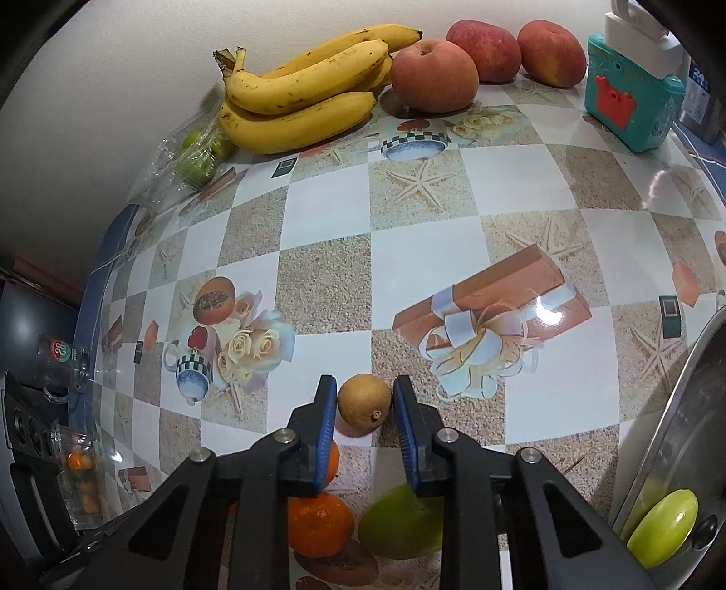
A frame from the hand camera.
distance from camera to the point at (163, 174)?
24.7 cm
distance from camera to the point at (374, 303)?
15.3 cm
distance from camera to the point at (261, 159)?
24.5 cm
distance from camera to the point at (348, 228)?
17.4 cm
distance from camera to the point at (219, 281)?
20.5 cm
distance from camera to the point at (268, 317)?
17.6 cm
